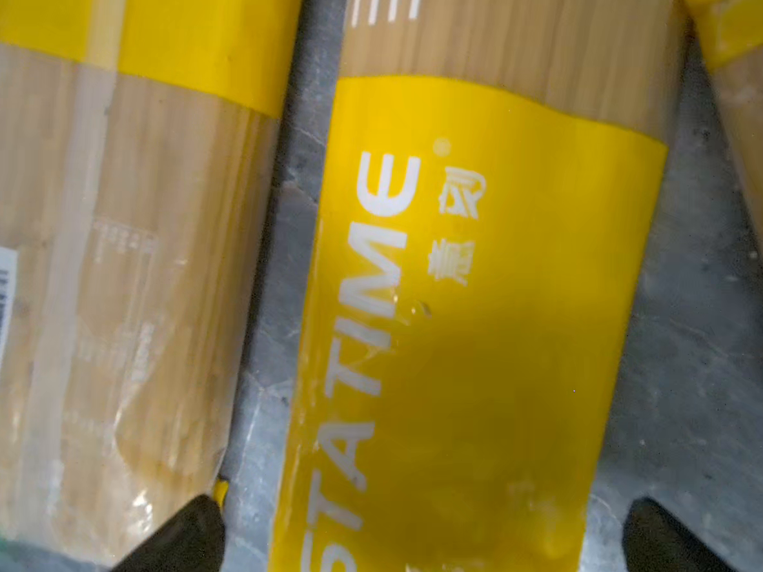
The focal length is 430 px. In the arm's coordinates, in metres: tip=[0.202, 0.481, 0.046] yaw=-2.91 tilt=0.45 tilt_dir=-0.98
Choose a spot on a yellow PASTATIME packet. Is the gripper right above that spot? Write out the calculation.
Yellow PASTATIME packet: pixel (470, 283)
Where the gripper would land: (422, 509)
Gap right in the picture ≈ 0.010 m
Gap up in the picture ≈ 0.047 m
Picture right, in the arm's axes = (cos(yaw), sin(yaw)) = (cos(-2.91), sin(-2.91)) = (-0.973, -0.230)
Picture up, in the arm's axes = (-sin(yaw), cos(yaw)) = (0.230, -0.973)
Move = gap right × picture right + gap up × picture up = 0.010 × (-0.973, -0.230) + 0.047 × (0.230, -0.973) = (0.001, -0.048) m
New position = tip + move = (0.202, 0.481) + (0.001, -0.048) = (0.203, 0.433) m
Length of the move = √(0.001² + (-0.048)²) = 0.048 m
Lined up (within 0.02 m)? 0.048 ≥ 0.02, so no
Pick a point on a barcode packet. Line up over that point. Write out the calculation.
Barcode packet: pixel (88, 256)
Where the gripper would land: (422, 509)
Gap right in the picture ≈ -0.084 m
Gap up in the picture ≈ 0.053 m
Picture right, in the arm's axes = (cos(yaw), sin(yaw)) = (cos(-2.91), sin(-2.91)) = (-0.973, -0.230)
Picture up, in the arm's axes = (-sin(yaw), cos(yaw)) = (0.230, -0.973)
Move = gap right × picture right + gap up × picture up = -0.084 × (-0.973, -0.230) + 0.053 × (0.230, -0.973) = (0.094, -0.032) m
New position = tip + move = (0.202, 0.481) + (0.094, -0.032) = (0.296, 0.449) m
Length of the move = √(0.094² + (-0.032)²) = 0.099 m
Lined up already (within 0.02 m)? 0.099 ≥ 0.02, so no
